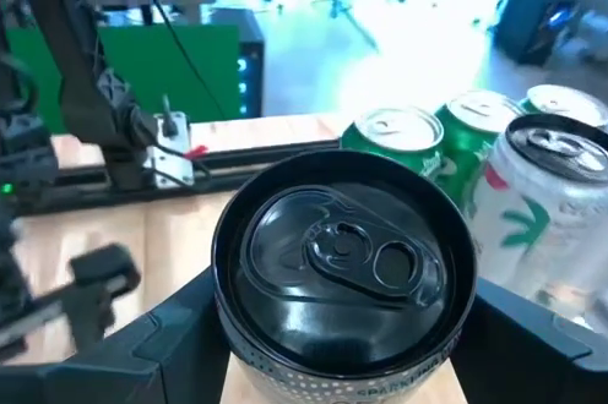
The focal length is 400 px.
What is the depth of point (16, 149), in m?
0.305
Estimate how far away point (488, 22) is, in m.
3.439
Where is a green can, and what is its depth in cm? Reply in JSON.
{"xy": [396, 132], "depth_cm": 23.6}
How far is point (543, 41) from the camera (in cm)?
302.7
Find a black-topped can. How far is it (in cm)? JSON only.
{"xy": [343, 258], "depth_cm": 8.2}
